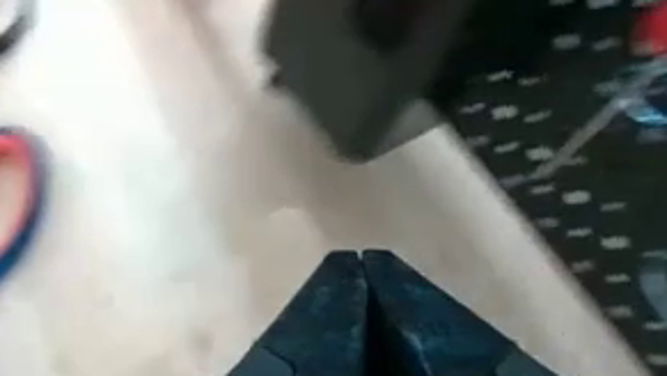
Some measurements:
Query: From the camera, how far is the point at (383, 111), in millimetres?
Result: 292 millimetres
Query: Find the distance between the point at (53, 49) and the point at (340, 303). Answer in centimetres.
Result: 32.1 centimetres
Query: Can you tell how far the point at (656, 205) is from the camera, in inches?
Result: 12.1 inches
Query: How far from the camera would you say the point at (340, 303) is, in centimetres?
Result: 8.6 centimetres
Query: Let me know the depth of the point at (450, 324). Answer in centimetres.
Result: 8.2 centimetres
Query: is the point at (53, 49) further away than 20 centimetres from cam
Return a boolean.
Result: true
